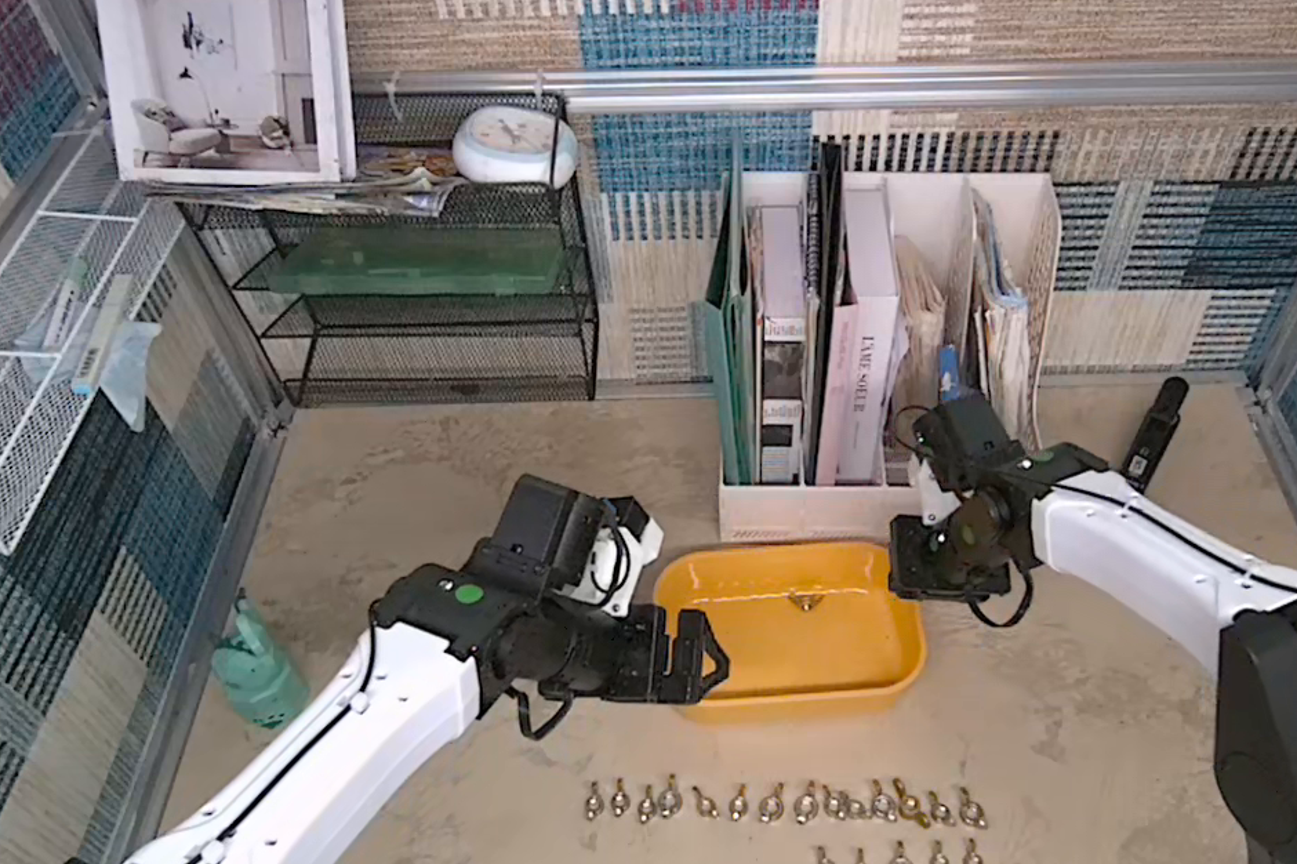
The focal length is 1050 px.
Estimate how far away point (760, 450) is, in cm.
106.7
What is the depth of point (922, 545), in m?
0.878
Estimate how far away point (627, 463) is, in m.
1.166
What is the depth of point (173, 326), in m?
1.086
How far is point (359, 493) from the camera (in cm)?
114.5
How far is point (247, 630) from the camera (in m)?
0.797
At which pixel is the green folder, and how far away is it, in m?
(730, 308), 0.864 m
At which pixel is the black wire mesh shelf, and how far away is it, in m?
(487, 293), 0.947 m
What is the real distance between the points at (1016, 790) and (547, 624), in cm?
50.5
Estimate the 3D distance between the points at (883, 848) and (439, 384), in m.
0.740
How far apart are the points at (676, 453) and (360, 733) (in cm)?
69.1
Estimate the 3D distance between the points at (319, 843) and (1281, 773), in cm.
46.3
